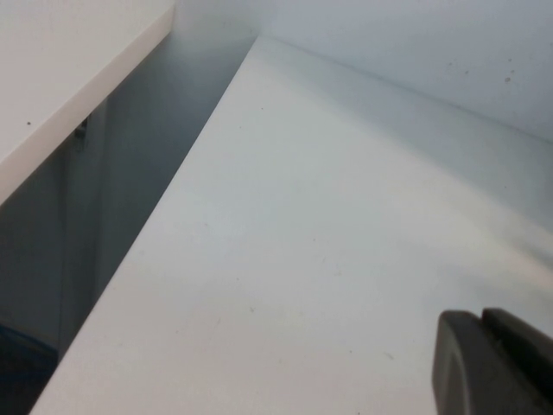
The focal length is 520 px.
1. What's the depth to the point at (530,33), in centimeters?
approximately 52.9 centimeters
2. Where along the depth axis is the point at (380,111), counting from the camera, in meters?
approximately 0.518 meters
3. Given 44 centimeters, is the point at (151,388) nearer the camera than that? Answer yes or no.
yes
